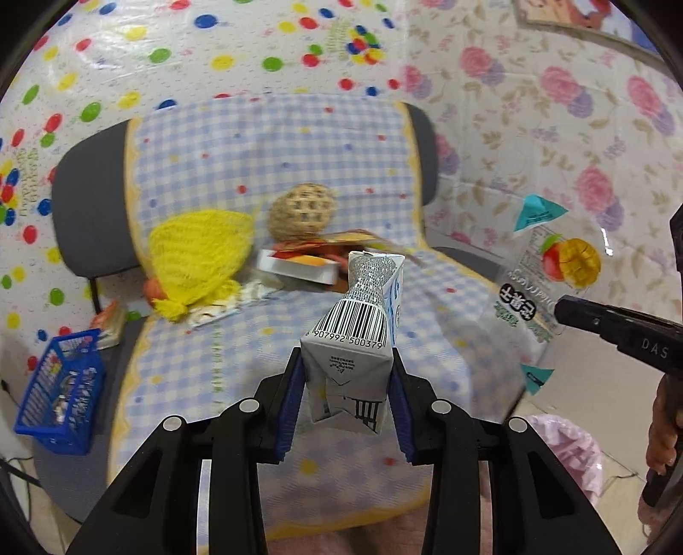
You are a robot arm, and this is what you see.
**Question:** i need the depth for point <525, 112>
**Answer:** 16.9 inches

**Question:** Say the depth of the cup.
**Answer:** not visible

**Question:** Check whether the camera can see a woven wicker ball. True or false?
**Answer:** true

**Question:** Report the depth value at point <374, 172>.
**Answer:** 19.4 inches

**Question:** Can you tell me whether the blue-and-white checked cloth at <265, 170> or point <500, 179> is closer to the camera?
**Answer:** the blue-and-white checked cloth at <265, 170>

